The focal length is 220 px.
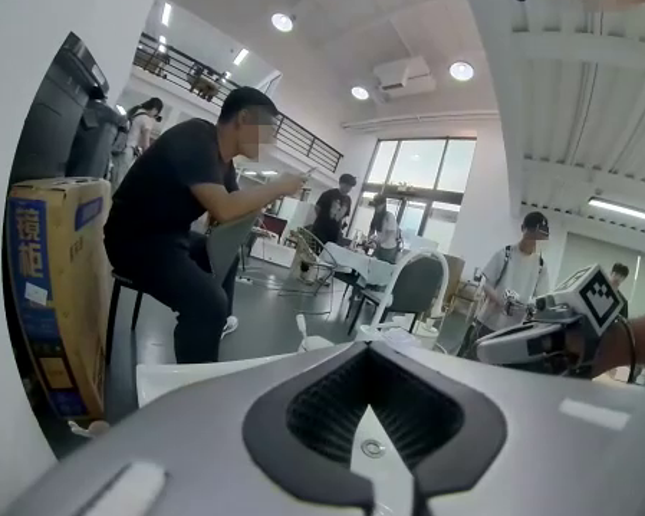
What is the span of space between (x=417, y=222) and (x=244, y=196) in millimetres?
5195

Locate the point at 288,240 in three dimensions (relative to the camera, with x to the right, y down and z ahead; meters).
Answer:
(-0.721, -0.354, 4.572)

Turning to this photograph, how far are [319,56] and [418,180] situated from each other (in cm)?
466.6

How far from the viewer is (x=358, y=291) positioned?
79.62 inches

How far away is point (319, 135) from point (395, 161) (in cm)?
243.4

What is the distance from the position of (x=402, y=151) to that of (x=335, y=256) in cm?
510.4

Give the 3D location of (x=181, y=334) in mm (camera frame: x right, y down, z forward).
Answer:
(-405, 217, 581)

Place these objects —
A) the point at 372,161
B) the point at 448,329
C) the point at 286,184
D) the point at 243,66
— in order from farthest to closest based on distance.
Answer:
the point at 372,161, the point at 243,66, the point at 448,329, the point at 286,184

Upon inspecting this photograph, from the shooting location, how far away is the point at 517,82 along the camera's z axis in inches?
36.86

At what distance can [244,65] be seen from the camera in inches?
175.91

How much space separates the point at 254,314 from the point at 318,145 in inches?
229.38

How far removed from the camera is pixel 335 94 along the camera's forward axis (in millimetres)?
5646

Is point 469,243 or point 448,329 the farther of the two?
point 469,243

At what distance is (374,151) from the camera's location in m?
6.262

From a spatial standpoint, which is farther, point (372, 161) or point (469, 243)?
point (372, 161)

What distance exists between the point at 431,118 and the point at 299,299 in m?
5.350

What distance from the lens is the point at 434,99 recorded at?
4.282m

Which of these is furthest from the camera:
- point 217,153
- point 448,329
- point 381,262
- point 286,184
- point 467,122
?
point 467,122

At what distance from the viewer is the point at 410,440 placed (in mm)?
70

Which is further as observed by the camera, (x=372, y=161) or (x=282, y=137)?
(x=372, y=161)

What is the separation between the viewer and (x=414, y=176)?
17.316 feet

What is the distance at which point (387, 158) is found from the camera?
5.955 meters

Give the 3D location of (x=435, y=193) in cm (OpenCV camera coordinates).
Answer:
(281.3, -163.0, 478.2)
